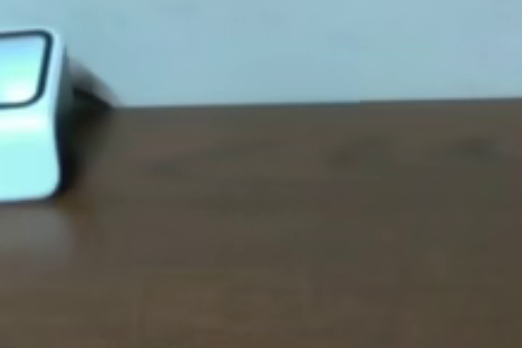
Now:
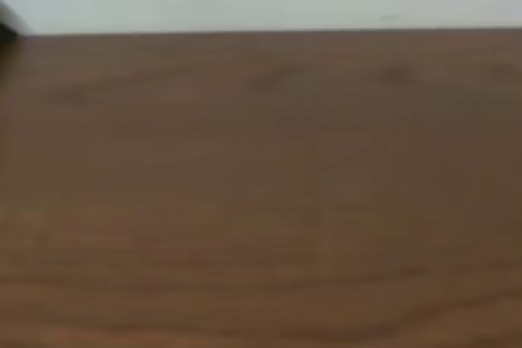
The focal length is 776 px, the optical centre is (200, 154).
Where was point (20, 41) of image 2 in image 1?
[113, 113]
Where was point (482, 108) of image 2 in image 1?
out of view
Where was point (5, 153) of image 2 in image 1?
[104, 227]
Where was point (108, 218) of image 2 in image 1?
[202, 294]
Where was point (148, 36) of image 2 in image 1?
[234, 108]
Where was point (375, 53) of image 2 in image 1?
[456, 125]
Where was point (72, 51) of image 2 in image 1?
[162, 123]
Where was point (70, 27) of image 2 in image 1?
[159, 99]
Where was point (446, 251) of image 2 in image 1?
out of view
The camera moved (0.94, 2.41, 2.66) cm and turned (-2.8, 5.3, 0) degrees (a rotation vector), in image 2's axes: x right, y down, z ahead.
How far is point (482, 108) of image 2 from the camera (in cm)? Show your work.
Match in image 1: out of view, so can't triangulate
Estimated depth ≈ 49.6 cm
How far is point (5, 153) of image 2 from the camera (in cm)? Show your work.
Match in image 1: (104, 227)
Lens distortion: small
Corrected for the turn = (104, 227) rotated by (2.8, -5.3, 0) degrees = (31, 190)
Disparity in y = 190 - 153 = 37 px
Pixels from centre = 190 - 154 = 36 px
Depth = (focal length · move down - pixels from centre · move ahead) / disparity = (776 · 2.41 - 36 · 2.66) / 37 = (1870.16 - 95.76) / 37 = 1774.4 / 37 = 48.0 cm
